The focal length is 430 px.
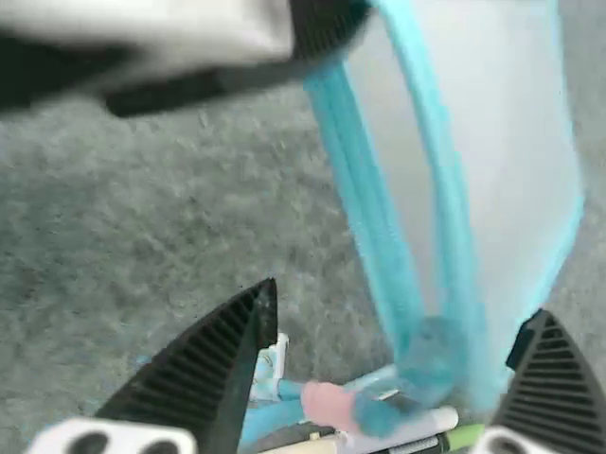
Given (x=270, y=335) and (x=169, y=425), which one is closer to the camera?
(x=169, y=425)

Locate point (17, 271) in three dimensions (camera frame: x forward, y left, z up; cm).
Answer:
(18.3, 12.6, -1.9)

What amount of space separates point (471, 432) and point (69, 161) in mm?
246

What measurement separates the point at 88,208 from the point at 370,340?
0.152 m

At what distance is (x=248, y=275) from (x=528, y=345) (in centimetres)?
13.8

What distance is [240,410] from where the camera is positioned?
9.9 centimetres

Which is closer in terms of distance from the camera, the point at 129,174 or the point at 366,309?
the point at 129,174

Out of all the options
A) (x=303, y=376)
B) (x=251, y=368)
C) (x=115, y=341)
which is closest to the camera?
(x=251, y=368)

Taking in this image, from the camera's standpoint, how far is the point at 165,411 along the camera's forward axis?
8.0cm

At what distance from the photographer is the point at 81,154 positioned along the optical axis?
0.637ft

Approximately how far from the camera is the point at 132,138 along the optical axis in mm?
201

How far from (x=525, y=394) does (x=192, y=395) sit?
66 mm

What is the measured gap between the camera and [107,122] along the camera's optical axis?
199 millimetres

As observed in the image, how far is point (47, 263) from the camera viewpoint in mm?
187

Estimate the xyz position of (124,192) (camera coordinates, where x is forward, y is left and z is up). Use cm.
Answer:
(19.8, 8.7, 1.6)

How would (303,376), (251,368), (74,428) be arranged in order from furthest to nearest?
(303,376) → (251,368) → (74,428)

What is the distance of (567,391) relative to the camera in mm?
84

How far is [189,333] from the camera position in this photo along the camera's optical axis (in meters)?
0.100

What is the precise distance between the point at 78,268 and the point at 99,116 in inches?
2.75

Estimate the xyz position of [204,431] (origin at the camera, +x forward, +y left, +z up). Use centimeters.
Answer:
(7.7, 1.9, -3.7)

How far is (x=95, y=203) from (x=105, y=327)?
56 millimetres

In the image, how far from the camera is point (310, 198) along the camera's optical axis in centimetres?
22.3
